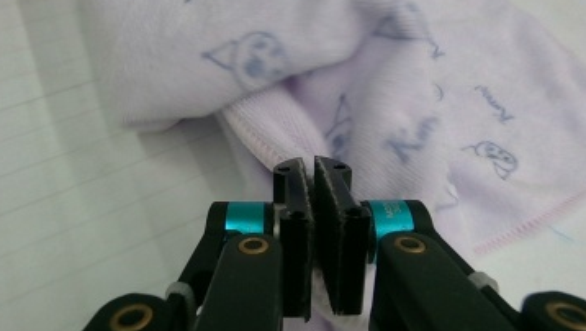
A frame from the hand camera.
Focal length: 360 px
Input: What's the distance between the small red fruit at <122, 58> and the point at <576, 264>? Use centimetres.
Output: small red fruit not visible
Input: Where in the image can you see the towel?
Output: <383, 102>
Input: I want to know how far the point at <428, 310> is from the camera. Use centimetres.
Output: 5.5 cm
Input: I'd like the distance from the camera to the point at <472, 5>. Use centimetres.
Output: 24.4 cm
